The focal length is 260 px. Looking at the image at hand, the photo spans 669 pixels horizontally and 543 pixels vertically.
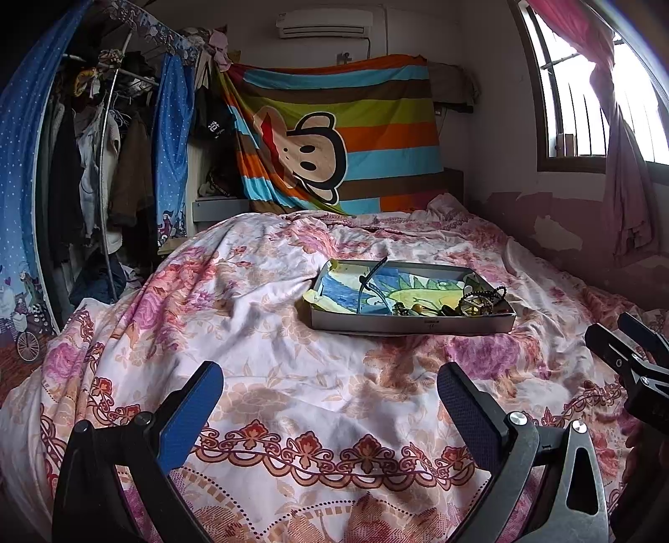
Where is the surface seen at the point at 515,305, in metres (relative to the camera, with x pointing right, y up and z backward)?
(0.395, -0.030, -0.448)

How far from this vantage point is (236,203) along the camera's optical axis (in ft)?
4.436

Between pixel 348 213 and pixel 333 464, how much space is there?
1.654 m

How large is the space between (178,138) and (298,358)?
1.269 m

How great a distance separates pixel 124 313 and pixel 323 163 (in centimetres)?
159.3

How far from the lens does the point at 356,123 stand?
151.2cm

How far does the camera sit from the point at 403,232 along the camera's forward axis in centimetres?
128.8

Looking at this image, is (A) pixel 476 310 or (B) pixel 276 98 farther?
(B) pixel 276 98

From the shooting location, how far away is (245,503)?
114 millimetres

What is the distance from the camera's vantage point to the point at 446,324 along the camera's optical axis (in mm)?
364

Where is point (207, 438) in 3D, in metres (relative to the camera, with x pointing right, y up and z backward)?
(-0.095, -0.113, -0.158)

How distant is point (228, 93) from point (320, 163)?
82.3 cm

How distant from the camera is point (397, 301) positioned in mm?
478

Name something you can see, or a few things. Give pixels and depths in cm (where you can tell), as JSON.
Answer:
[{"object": "bed", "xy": [251, 355], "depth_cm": 30.3}, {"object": "watch band", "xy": [363, 279]}, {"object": "shallow grey box", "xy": [412, 325], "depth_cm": 37.1}, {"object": "barred window", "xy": [586, 84]}, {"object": "striped cartoon sheet", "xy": [335, 138], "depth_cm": 154.5}]

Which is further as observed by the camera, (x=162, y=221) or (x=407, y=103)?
(x=407, y=103)

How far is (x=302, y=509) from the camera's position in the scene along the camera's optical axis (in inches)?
5.07

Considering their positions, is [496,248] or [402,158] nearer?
[496,248]

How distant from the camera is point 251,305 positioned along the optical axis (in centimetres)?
38.5
